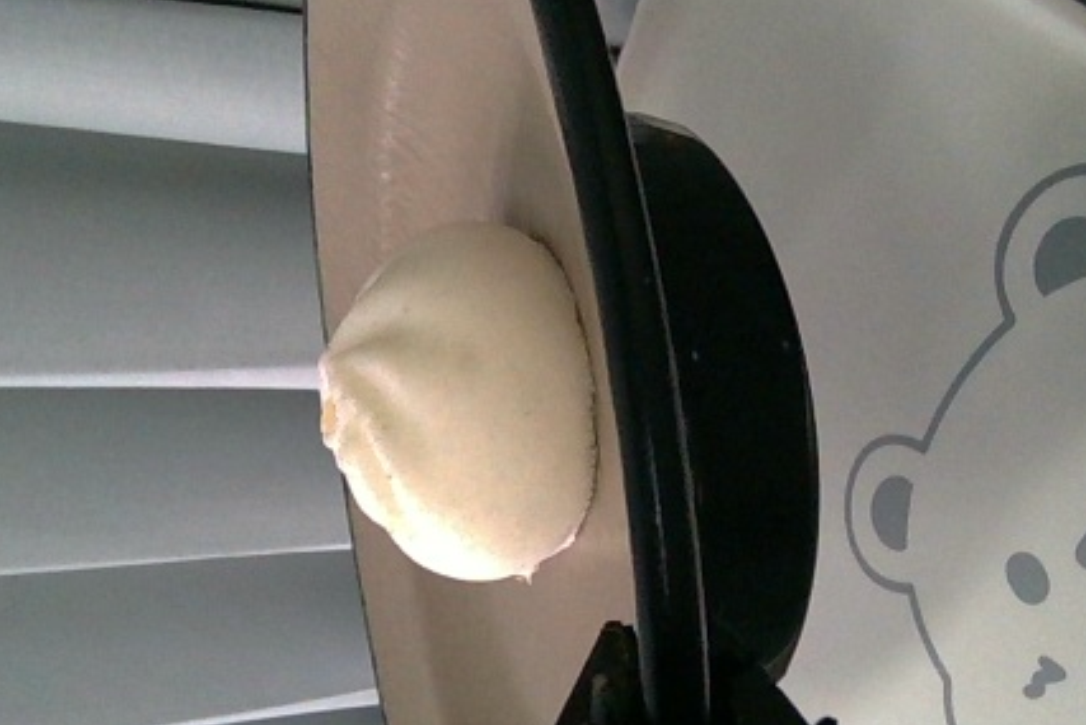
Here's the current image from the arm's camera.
object width the cream-white bun: 41 millimeters
